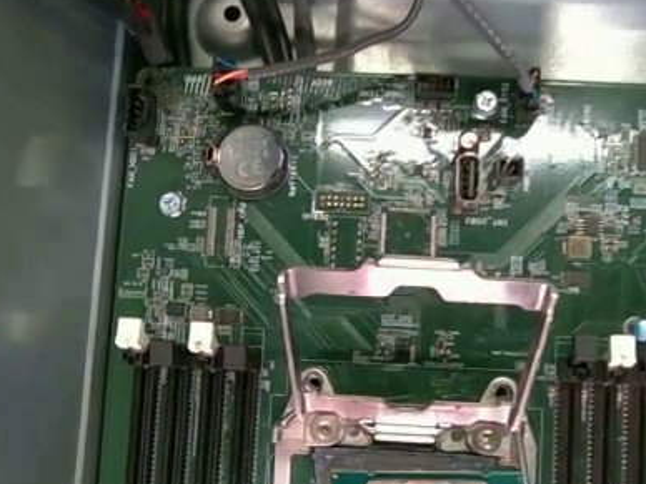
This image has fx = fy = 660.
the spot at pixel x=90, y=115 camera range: 19.5 centimeters.
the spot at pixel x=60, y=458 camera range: 18.2 centimeters.
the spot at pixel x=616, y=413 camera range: 17.9 centimeters.
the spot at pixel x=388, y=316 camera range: 19.5 centimeters.
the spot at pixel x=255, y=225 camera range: 20.4 centimeters.
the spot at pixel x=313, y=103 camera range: 20.8 centimeters.
